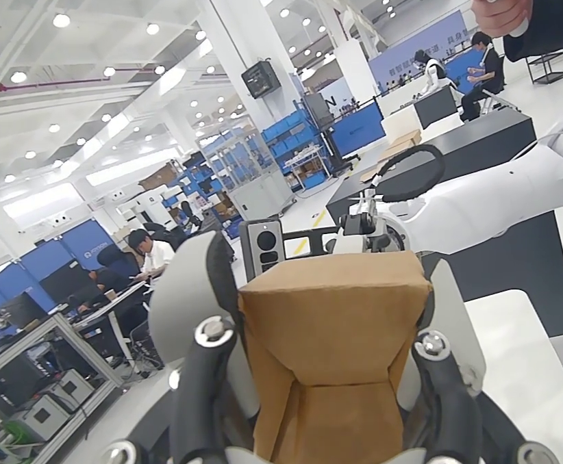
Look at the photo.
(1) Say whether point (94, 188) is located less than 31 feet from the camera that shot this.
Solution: Yes
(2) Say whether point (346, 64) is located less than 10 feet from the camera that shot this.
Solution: No
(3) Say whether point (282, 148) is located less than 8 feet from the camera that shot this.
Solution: No
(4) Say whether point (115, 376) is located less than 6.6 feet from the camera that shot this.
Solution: No
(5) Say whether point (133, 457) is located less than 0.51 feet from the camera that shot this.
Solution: Yes
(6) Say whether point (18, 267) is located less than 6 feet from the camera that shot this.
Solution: No
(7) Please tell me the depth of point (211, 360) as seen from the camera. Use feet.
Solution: 0.3 feet
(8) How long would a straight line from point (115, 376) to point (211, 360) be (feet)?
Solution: 11.3 feet
